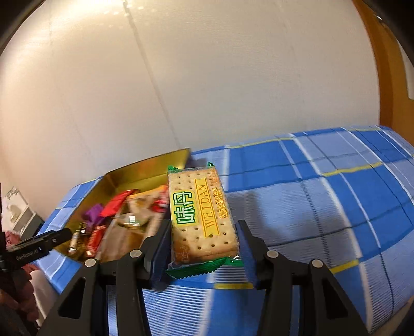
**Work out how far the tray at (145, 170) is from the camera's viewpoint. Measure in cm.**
Around 38.9 centimeters.

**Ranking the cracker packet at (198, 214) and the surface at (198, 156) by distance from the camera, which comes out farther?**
The surface at (198, 156).

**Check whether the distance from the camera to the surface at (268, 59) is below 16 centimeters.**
No.

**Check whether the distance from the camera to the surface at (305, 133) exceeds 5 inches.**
Yes.

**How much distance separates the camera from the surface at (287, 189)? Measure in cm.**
Around 22.0 centimeters.

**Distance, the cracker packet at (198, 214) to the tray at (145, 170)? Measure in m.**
Around 0.311 meters.

